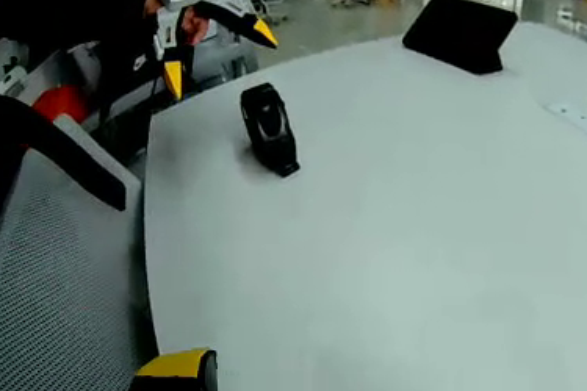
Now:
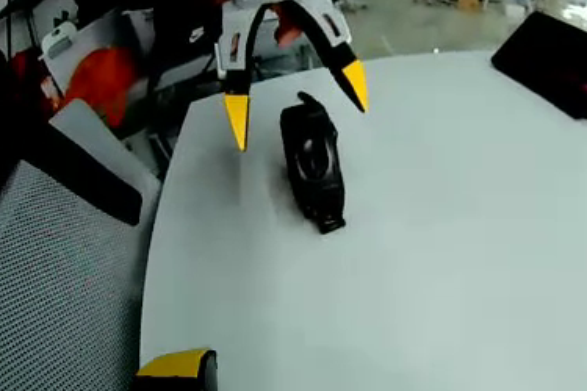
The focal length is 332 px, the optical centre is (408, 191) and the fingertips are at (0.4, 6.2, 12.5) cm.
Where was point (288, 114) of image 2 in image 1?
[247, 94]
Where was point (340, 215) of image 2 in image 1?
[294, 160]
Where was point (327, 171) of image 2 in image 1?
[281, 129]
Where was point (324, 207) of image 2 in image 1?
[282, 158]
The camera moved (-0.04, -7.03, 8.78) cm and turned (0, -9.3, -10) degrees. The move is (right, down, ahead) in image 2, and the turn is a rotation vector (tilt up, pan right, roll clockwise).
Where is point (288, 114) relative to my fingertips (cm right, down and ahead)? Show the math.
In image 1: (247, 94)
Lens distortion: too large to triangulate
Estimated depth ≈ 28.6 cm
Right of the camera ≈ -11.0 cm
Down from the camera ≈ -7.1 cm
From the fingertips = (right, down, depth) - fingertips = (-11.0, -7.1, 28.6) - (0.4, 6.2, 12.5) = (-11.4, -13.3, 16.1) cm
Between the fingers? no
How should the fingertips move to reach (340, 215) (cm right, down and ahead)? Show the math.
In image 1: (294, 160)
Lens distortion: small
With the camera's turn undone = (294, 160) rotated by (0, 9.3, 10) degrees = (358, 147)
Shift in y = 147 - 215 = -68 px
Pixels from centre = 147 - 191 = -44 px
Depth = (focal length · move down - pixels from centre · move ahead) / shift = (332 · (-7.03) - (-44) · 8.78) / (-68) = (-2333.96 - (-386.32)) / (-68) = -1947.64 / (-68) = 28.6 cm
Right of the camera ≈ -6.0 cm
Down from the camera ≈ 2.1 cm
From the fingertips = (right, down, depth) - fingertips = (-6.0, 2.1, 28.6) - (0.4, 6.2, 12.5) = (-6.4, -4.1, 16.1) cm
Between the fingers? no
